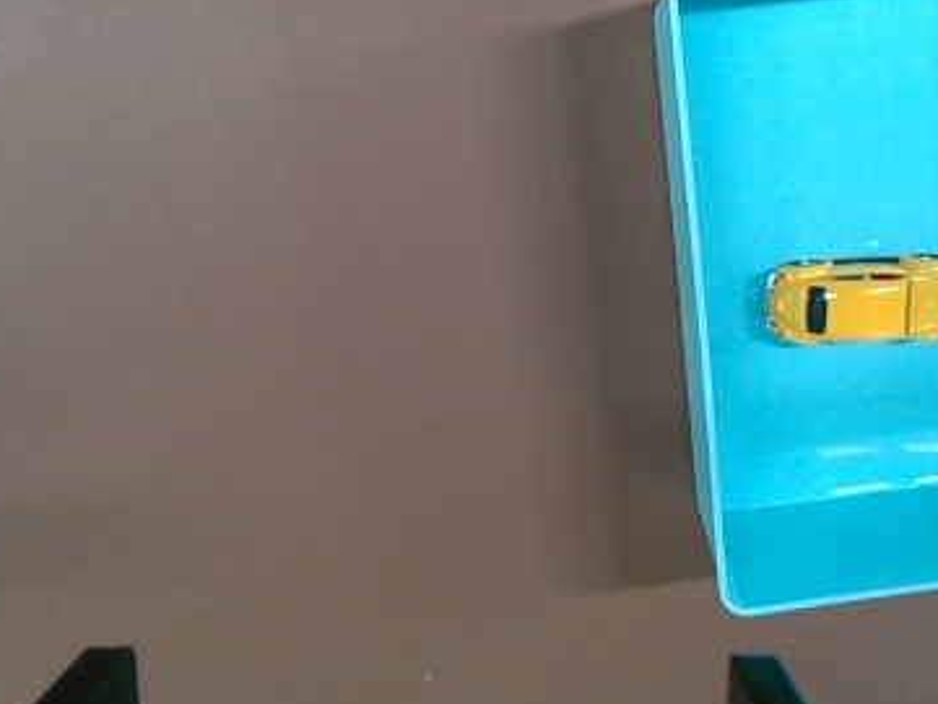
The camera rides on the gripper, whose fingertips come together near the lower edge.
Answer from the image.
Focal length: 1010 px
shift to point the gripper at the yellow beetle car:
right: 0.179 metres, up: 0.022 metres
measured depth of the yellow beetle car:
0.536 metres
